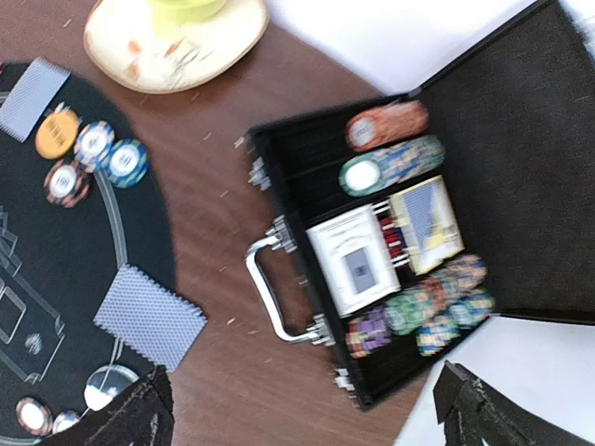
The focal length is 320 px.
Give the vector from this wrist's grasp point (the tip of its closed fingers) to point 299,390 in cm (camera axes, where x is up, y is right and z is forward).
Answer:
(-11.6, -0.4, 19.3)

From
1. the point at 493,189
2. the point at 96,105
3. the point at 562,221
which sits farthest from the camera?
the point at 493,189

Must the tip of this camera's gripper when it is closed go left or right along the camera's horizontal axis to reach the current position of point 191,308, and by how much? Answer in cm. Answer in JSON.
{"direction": "left", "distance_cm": 10.2}

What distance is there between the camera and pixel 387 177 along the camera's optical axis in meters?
0.304

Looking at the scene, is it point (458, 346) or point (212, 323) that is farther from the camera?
point (458, 346)

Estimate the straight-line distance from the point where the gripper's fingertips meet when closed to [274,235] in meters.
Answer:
0.188

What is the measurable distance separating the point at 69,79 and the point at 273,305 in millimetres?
323

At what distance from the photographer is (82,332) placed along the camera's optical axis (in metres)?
0.232

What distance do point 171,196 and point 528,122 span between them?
13.37 inches

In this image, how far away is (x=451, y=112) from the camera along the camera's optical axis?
0.308 m

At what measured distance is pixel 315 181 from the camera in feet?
0.996

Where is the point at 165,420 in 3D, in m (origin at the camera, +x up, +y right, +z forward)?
(-0.066, -0.045, 0.083)

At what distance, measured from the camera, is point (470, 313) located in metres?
0.307

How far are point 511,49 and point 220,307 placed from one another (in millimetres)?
356

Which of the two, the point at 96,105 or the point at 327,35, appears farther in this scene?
the point at 327,35

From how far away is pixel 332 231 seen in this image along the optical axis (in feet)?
0.931

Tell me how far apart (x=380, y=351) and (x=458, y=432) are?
0.728 feet

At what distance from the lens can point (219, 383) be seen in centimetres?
26.5

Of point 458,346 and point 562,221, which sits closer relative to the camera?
point 562,221

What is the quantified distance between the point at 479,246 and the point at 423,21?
255 millimetres

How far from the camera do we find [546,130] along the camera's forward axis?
0.216 meters

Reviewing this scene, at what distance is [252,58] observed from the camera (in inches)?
12.48

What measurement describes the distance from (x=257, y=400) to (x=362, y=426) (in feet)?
0.417

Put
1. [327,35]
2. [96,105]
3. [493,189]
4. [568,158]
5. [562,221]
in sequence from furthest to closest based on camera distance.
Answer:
[327,35] > [493,189] > [96,105] > [562,221] > [568,158]

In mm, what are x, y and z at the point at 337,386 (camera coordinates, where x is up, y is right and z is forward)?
(-173, 36, 296)

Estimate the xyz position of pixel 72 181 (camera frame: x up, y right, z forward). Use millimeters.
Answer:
(35, -210, 235)

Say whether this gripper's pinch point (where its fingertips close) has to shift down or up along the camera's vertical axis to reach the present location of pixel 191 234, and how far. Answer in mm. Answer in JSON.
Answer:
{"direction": "up", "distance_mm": 41}
